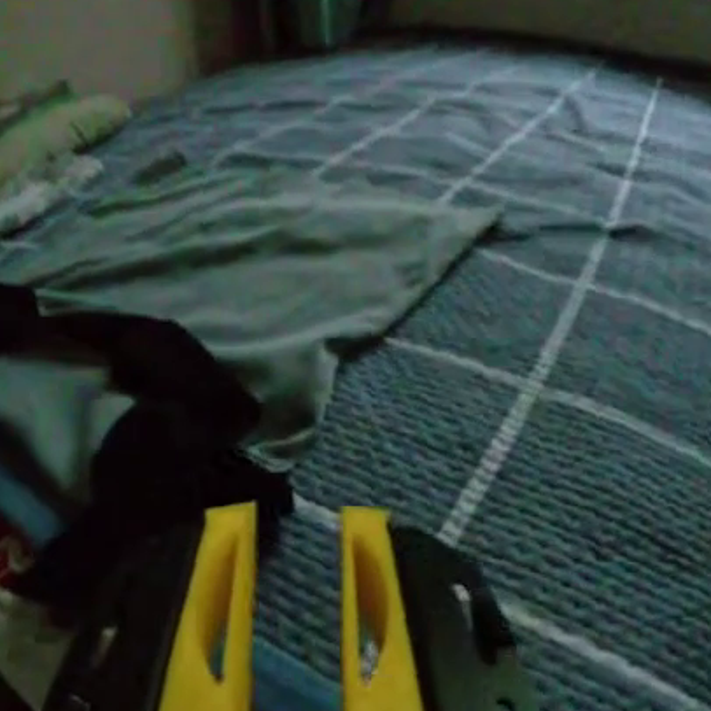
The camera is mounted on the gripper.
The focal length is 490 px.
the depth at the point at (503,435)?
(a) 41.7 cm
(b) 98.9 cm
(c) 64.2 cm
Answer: a
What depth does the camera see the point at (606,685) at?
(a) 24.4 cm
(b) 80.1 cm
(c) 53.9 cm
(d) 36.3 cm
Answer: a
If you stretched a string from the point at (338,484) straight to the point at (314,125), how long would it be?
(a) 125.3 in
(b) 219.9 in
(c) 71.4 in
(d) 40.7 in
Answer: d
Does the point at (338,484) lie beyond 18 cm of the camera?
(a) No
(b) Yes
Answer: b
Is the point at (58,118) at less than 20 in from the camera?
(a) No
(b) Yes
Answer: a
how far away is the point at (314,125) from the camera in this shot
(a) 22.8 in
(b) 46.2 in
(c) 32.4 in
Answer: b
